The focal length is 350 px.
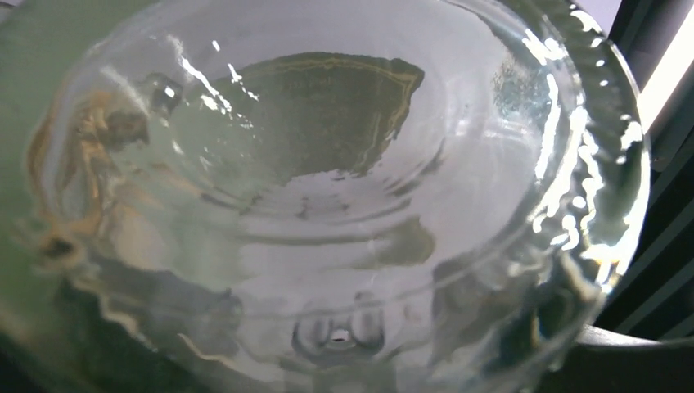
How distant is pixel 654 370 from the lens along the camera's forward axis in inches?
1.22

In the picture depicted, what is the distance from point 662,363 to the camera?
0.03m

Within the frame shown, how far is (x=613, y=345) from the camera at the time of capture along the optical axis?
0.107ft

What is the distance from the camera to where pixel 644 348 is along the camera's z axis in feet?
0.11

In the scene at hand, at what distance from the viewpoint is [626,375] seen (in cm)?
3.1

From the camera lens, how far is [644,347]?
3.2 centimetres
